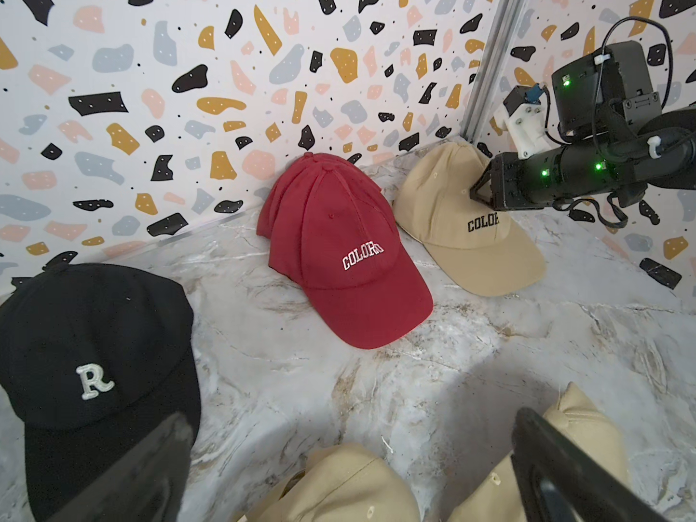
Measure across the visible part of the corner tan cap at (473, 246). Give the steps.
Real span ≈ 23.7 cm
Edges: (423, 158), (502, 295)
Apparent span = √((502 − 423)² + (295 − 158)²) = 158 px
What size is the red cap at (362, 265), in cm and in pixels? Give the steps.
Real span ≈ 26.9 cm
Edges: (279, 179), (419, 324)
Apparent span = √((419 − 279)² + (324 − 179)²) = 202 px
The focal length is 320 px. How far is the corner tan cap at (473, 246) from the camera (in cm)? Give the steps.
Depth = focal length × real span / apparent span = 320 × 23.7 / 158 = 48.0 cm
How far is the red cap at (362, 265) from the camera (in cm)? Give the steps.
Depth = focal length × real span / apparent span = 320 × 26.9 / 202 = 42.6 cm
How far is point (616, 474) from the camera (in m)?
0.250
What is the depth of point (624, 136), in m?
0.279
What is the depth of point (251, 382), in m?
0.380
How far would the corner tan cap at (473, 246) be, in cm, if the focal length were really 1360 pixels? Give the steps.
Depth = focal length × real span / apparent span = 1360 × 23.7 / 158 = 204.0 cm
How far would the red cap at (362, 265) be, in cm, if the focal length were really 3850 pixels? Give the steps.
Depth = focal length × real span / apparent span = 3850 × 26.9 / 202 = 512.7 cm
